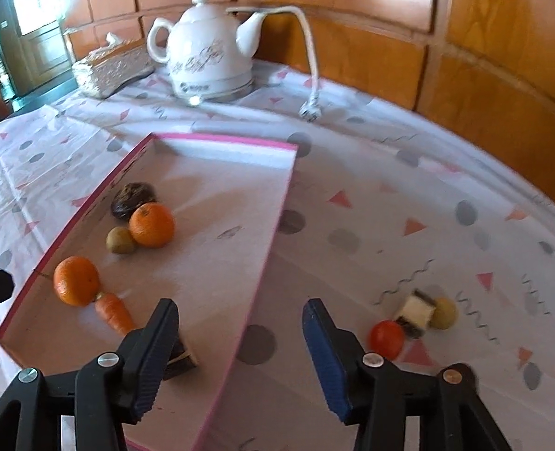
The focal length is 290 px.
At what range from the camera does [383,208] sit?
0.29 metres

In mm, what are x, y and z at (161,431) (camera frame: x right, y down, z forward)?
(-69, 133, 138)

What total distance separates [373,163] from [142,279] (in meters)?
0.27

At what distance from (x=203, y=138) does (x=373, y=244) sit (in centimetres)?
21.9

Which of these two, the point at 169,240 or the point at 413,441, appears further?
the point at 169,240

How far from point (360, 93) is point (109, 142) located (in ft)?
1.31

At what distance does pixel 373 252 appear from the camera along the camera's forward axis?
0.25 meters

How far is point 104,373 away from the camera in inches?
2.37

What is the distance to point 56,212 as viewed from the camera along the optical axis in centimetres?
26.6

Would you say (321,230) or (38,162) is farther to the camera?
(38,162)

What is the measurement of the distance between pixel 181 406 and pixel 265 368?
6.3 centimetres

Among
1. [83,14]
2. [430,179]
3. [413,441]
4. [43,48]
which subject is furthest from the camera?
[43,48]

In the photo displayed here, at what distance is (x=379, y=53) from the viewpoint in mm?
368

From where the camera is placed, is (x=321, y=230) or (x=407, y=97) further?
(x=407, y=97)

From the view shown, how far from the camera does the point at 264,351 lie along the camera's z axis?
7.37 inches

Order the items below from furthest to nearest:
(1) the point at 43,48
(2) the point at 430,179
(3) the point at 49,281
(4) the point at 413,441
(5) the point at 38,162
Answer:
(1) the point at 43,48, (5) the point at 38,162, (2) the point at 430,179, (3) the point at 49,281, (4) the point at 413,441

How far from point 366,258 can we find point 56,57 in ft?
14.83

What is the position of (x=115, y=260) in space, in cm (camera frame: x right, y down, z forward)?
(-14.4, 3.1, 22.5)

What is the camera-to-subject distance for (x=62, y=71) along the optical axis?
276.1cm

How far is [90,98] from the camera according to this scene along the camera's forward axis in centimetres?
50.7

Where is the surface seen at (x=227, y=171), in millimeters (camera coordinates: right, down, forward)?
(-54, -60, 309)

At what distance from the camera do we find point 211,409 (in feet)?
0.42

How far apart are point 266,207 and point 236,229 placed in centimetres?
3.9
